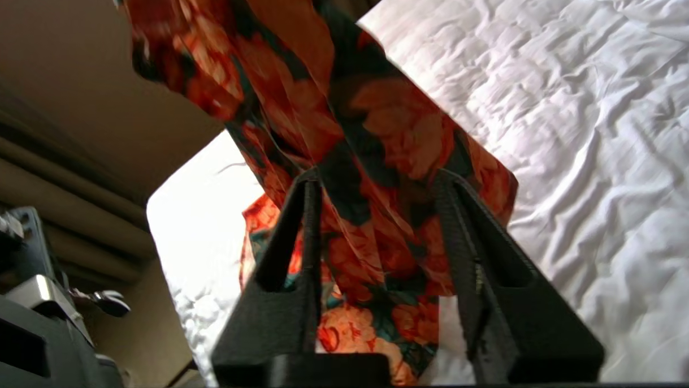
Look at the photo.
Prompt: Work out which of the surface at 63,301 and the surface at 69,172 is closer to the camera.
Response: surface at 63,301

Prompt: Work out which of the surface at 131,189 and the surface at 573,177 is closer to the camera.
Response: surface at 573,177

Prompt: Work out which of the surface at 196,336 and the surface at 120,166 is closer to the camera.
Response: surface at 196,336

